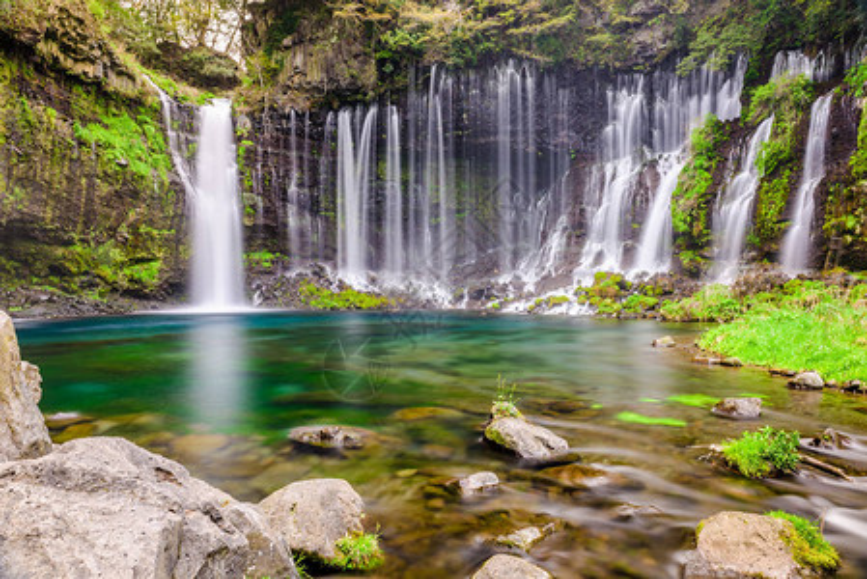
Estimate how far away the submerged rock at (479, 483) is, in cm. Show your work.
Opposite edges: (458, 488), (498, 476)
Real span ~ 32.4 cm
Apparent span = sqrt((498 - 458)**2 + (488 - 476)**2) = 42 px
Focal length ~ 450 px
Depth = focal length * real span / apparent span = 450 * 32.4 / 42 = 347.1 cm
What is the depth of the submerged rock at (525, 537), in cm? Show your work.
Opposite edges: (496, 542), (555, 523)
Real span ~ 37.8 cm
Apparent span = sqrt((555 - 496)**2 + (542 - 523)**2) = 62 px
Depth = focal length * real span / apparent span = 450 * 37.8 / 62 = 274.4 cm
